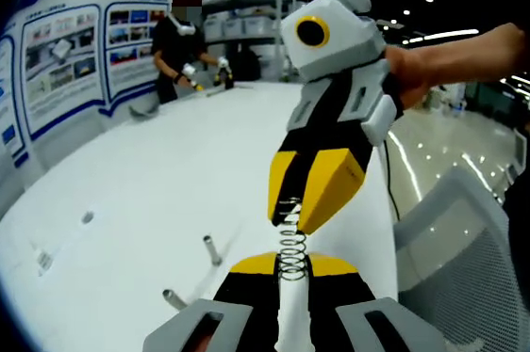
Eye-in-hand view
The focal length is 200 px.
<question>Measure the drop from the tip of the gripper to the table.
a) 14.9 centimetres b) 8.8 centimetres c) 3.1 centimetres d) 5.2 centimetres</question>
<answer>a)</answer>
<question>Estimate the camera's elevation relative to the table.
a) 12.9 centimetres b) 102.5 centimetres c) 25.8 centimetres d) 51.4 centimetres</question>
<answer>c)</answer>
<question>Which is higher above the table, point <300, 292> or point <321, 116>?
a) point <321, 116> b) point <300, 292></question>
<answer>a)</answer>
